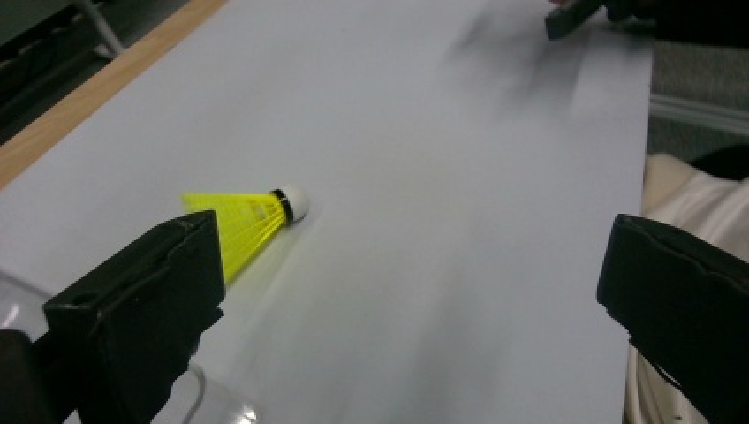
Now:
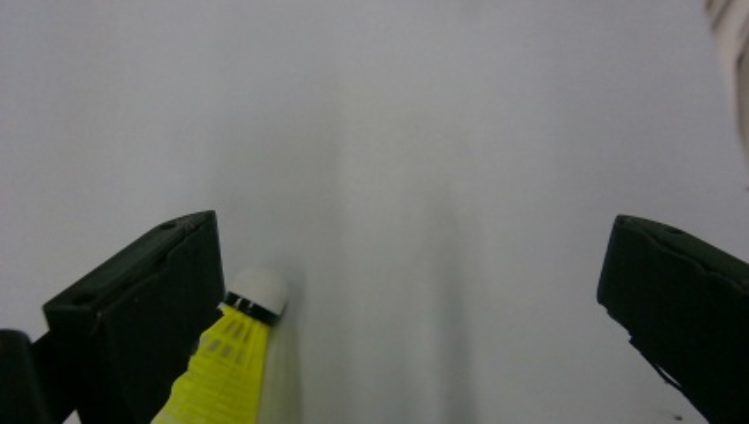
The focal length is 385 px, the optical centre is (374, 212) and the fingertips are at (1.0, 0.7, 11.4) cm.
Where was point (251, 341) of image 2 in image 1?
[274, 221]
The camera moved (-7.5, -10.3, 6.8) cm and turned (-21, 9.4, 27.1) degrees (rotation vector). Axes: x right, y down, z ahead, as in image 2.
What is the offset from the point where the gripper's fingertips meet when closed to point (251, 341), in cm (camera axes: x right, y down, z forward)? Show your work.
In image 1: (274, 221)
Lens distortion: small
Without the rotation = (274, 221) rotated by (21, -9.4, -27.1) degrees = (182, 143)
Parallax in y = 143 - 341 = -198 px
Pixels from centre = 143 - 212 = -69 px
Depth = (focal length * move down - pixels from centre * move ahead) / parallax = (385 * (-10.3) - (-69) * 6.8) / (-198) = (-3965.5 - (-469.2)) / (-198) = -3496.3 / (-198) = 17.7 cm
Right of the camera = (x - centre x) * depth / focal length = (251 - 374) * 17.7 / 385 = -5.7 cm
Down from the camera = (y - centre y) * depth / focal length = (341 - 212) * 17.7 / 385 = 5.9 cm
From the fingertips = (right, down, depth) - fingertips = (-5.7, 5.9, 17.7) - (1.0, 0.7, 11.4) = (-6.7, 5.2, 6.3) cm
Between the fingers? no
